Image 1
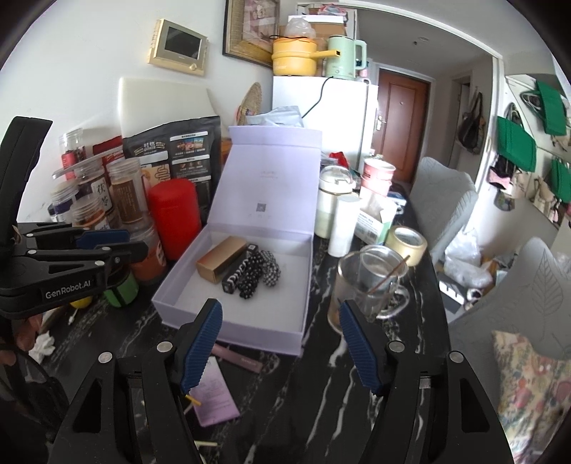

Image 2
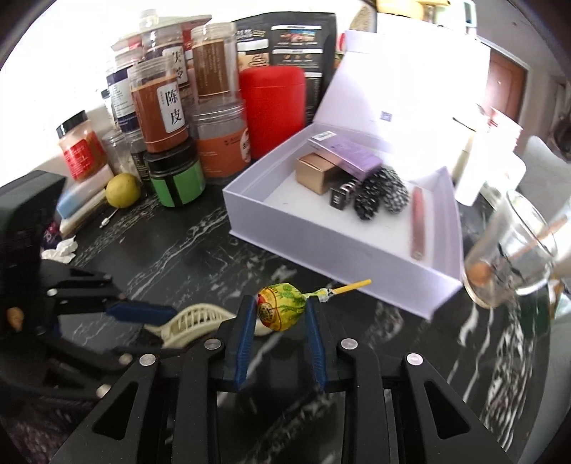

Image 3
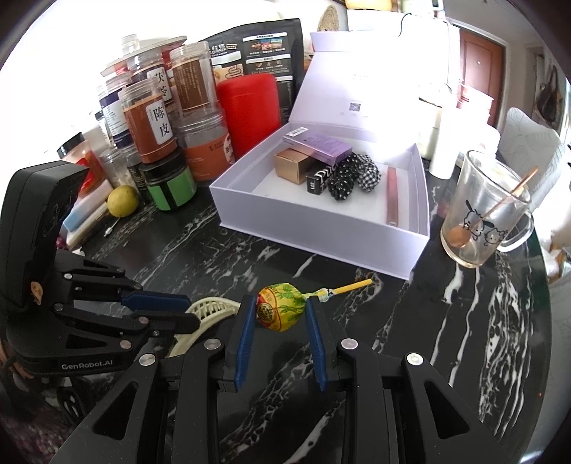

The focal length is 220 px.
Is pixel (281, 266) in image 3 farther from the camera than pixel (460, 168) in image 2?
no
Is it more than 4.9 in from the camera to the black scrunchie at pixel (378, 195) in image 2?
yes
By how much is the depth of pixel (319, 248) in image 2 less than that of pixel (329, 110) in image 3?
6 in
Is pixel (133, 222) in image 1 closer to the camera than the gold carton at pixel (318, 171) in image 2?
no
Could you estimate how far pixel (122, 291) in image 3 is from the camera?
5 in
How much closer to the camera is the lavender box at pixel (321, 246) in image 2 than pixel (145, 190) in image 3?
5 in
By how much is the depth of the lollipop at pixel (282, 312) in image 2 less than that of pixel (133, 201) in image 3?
7 in
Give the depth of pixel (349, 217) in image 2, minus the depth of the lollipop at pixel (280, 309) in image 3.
5 in
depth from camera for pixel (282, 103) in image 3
15 in
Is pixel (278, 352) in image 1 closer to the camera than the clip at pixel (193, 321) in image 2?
no
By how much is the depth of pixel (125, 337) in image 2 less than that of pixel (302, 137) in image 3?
5 in
